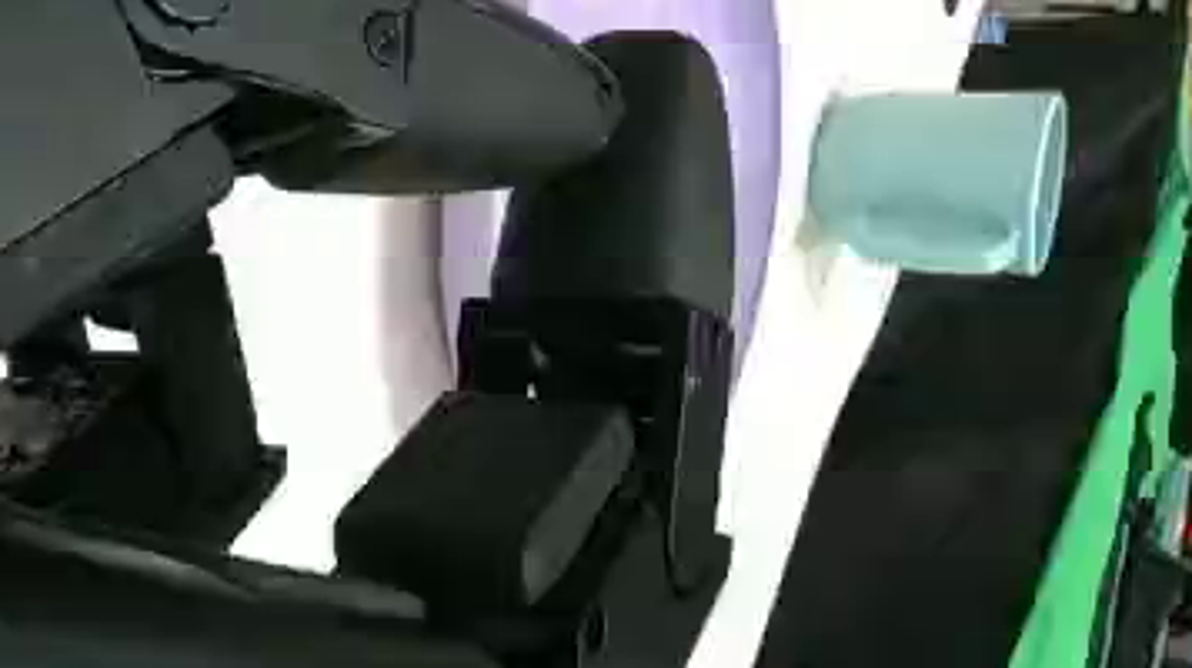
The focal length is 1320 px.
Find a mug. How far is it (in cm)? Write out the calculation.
Location: (939, 182)
Opposite edges: (809, 182), (1063, 182)
Size in the image = 1063 - 809 = 254 px
Physical size ~ 11.1 cm
Depth = focal length * physical size / size in the image = 1320 * 11.1 / 254 = 57.7 cm
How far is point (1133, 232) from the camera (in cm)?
102.5
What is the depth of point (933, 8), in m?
0.73
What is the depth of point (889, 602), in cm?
92.4
